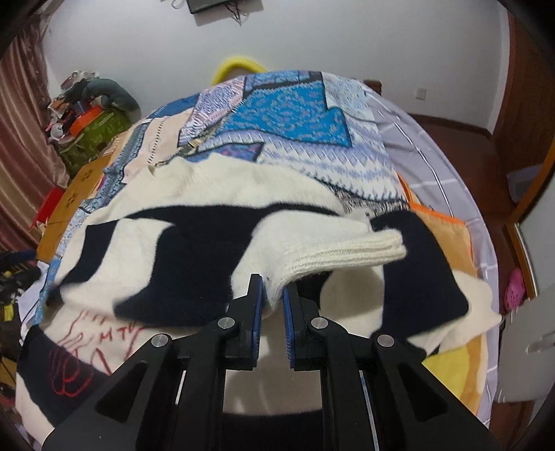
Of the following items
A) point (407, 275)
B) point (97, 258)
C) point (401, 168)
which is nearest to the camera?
point (407, 275)

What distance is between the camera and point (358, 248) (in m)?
0.113

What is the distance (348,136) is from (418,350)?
1.124ft

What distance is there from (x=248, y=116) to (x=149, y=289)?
0.375 metres

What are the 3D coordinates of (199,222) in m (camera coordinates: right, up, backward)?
(-0.069, 0.008, -0.199)

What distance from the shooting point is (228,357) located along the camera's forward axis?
66 millimetres

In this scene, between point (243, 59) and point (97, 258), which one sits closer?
point (97, 258)

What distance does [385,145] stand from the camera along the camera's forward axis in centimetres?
36.2

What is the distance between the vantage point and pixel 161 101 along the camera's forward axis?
1250 millimetres

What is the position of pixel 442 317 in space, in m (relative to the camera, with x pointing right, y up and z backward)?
(0.155, -0.079, -0.135)

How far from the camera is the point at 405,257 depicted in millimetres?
183

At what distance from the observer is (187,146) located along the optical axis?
17.51 inches

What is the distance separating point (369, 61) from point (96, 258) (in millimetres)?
1579

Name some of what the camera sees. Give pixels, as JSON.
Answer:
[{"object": "yellow hoop", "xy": [240, 64]}]

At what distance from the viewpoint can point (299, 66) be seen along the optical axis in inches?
41.29

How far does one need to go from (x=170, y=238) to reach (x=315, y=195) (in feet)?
0.474

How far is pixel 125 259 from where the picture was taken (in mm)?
189

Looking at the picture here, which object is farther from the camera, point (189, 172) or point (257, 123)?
point (257, 123)
